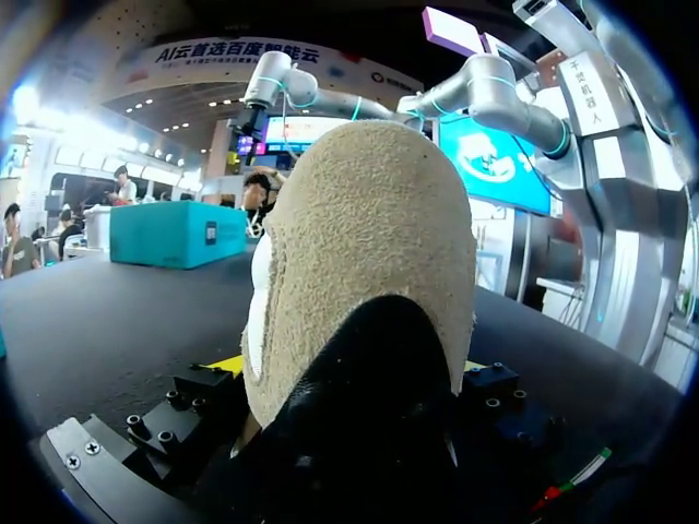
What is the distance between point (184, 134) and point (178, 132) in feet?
0.794

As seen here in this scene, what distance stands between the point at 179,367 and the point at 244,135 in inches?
27.40

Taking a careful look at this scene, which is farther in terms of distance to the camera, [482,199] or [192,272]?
[482,199]

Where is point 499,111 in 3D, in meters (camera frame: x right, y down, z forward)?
(0.312, -0.319, 0.315)

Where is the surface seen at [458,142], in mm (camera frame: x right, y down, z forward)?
(803, -907, 1363)

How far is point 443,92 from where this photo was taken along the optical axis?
1.428 feet

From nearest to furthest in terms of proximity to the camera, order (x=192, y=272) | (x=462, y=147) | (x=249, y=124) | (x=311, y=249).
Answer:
(x=311, y=249)
(x=192, y=272)
(x=249, y=124)
(x=462, y=147)

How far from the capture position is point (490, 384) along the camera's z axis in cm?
6.0

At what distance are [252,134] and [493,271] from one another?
2.633 metres

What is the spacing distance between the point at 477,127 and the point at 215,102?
7488mm

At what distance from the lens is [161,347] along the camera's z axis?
12.9 cm

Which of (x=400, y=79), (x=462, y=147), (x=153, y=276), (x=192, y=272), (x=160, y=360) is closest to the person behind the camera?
(x=160, y=360)

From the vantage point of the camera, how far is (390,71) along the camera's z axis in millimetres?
5203

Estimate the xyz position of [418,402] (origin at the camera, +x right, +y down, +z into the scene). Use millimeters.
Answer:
(16, 31, 44)

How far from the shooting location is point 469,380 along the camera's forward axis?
0.068 meters

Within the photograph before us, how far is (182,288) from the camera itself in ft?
0.906

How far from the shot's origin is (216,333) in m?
0.175

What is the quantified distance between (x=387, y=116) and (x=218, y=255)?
2.238ft

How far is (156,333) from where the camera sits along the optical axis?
147 millimetres

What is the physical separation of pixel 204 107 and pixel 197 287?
792.1 centimetres

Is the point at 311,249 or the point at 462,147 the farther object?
the point at 462,147

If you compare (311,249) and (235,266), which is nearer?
(311,249)

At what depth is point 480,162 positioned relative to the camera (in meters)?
1.352
